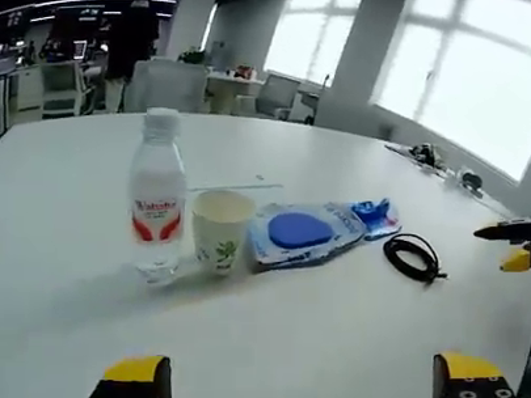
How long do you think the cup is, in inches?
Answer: 3.6
